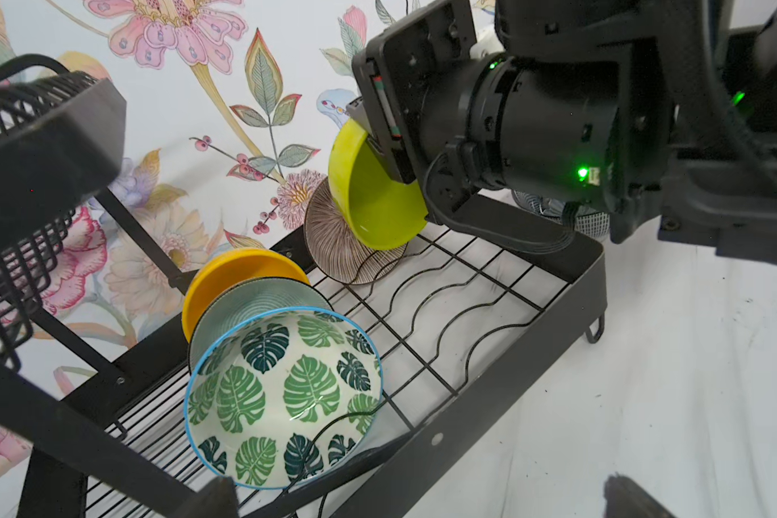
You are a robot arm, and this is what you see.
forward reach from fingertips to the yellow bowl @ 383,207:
25.7 centimeters.
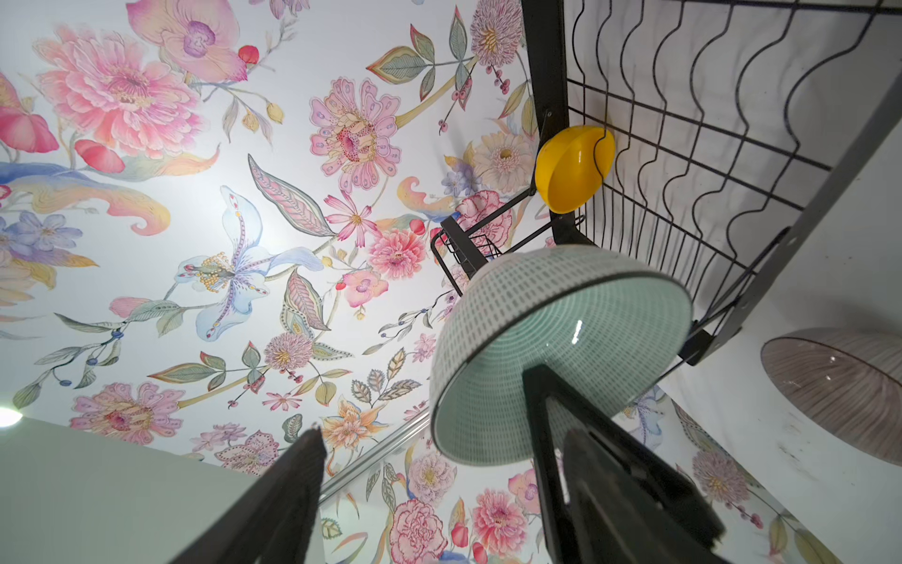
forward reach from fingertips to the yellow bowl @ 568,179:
38.7 centimeters.
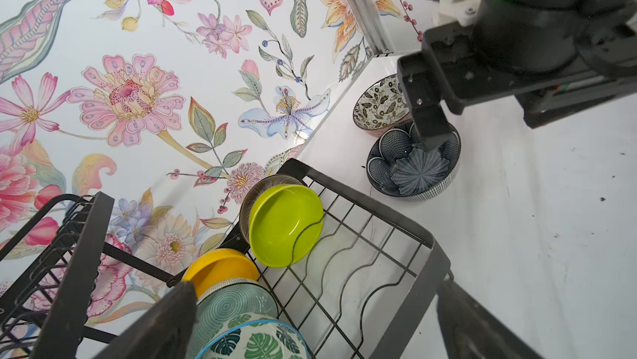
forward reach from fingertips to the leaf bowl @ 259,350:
10.4 centimeters.
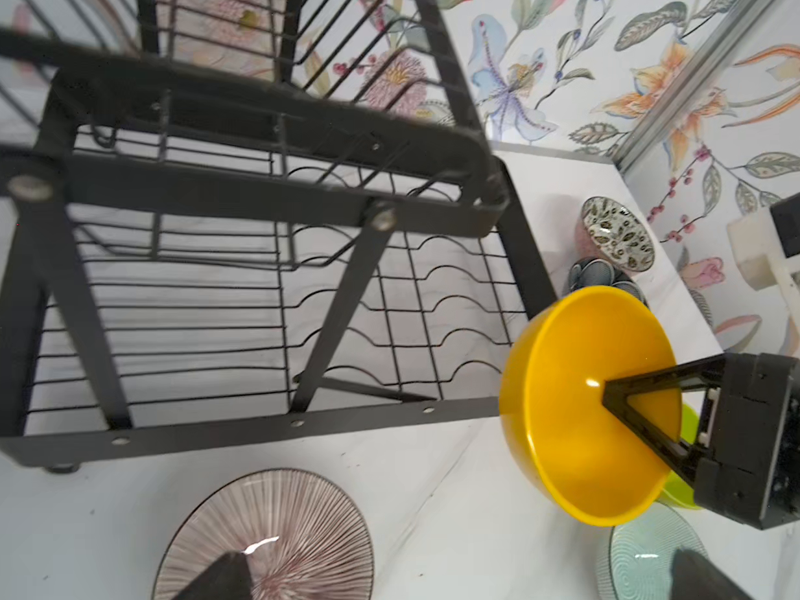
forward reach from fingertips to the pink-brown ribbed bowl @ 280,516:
14.6 centimeters.
